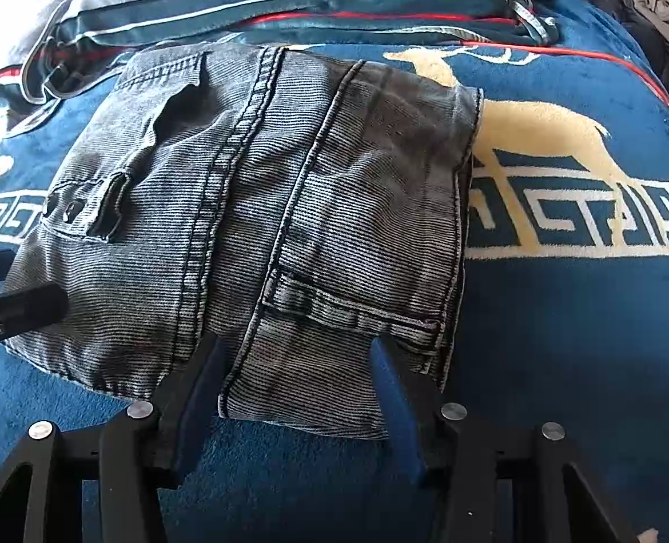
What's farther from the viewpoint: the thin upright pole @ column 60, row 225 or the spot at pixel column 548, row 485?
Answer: I can't see the thin upright pole here.
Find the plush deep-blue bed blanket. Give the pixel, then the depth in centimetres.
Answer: column 584, row 329, 13.0 cm
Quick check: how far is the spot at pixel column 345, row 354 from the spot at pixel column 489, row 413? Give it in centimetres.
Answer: About 6.2 cm
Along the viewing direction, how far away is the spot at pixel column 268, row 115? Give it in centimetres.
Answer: About 13.2 cm
